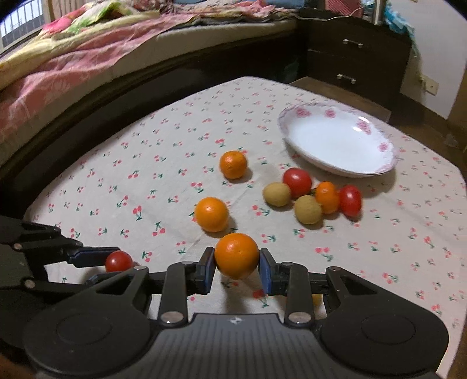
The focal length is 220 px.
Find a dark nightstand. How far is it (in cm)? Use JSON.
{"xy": [357, 55], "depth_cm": 74.3}
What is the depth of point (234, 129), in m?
0.334
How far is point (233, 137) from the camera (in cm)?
32.0
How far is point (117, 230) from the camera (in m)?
0.220
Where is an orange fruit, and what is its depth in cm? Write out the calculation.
Pixel: (237, 252)
Endpoints: (225, 275), (247, 235)
Apparent span = sqrt((247 - 225)^2 + (275 - 235)^2) = 46 px
Real span ≈ 2.9 cm
Depth = focal length * real span / apparent span = 220 * 2.9 / 46 = 13.9 cm
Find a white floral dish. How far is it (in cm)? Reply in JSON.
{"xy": [333, 137], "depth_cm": 31.7}
